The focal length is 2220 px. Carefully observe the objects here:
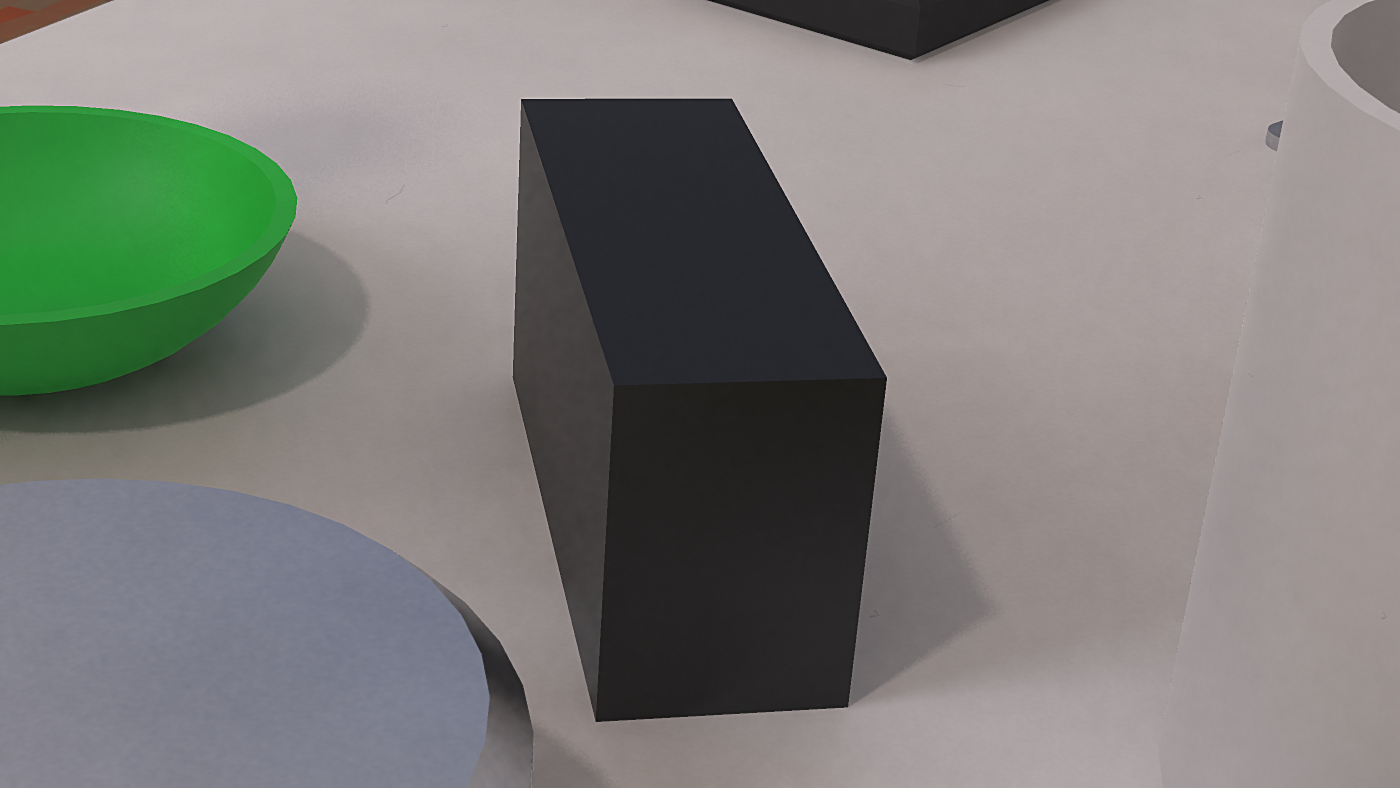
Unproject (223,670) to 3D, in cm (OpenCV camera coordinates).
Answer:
(-4.3, 2.5, 19.8)

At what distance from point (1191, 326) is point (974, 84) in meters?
0.112

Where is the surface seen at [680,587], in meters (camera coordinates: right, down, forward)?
(-0.002, 0.022, 0.247)

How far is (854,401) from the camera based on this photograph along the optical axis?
0.240 metres

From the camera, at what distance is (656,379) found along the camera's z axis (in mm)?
235

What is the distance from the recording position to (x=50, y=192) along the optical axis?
350 millimetres

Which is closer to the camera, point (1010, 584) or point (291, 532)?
point (291, 532)

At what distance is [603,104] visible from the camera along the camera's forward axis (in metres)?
0.307

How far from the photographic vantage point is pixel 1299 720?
0.727ft

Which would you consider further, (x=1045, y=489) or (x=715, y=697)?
(x=1045, y=489)

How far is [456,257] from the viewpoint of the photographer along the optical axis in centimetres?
36.3

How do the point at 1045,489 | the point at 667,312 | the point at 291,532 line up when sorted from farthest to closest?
1. the point at 1045,489
2. the point at 667,312
3. the point at 291,532

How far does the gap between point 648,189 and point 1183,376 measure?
0.104 metres

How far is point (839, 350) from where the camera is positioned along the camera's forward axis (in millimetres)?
244

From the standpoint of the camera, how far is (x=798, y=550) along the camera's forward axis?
24.8 cm

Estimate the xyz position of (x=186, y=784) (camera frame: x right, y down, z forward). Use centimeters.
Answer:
(-4.2, 3.2, 18.4)

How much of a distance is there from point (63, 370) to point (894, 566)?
11.4 centimetres

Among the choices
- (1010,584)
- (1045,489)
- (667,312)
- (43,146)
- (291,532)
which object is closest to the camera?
(291,532)

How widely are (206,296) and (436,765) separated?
5.07 inches

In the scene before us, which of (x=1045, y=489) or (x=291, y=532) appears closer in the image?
(x=291, y=532)

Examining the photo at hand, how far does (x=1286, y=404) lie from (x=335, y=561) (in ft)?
0.307

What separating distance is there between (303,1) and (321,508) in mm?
210

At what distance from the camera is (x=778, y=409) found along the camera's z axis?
23.8cm
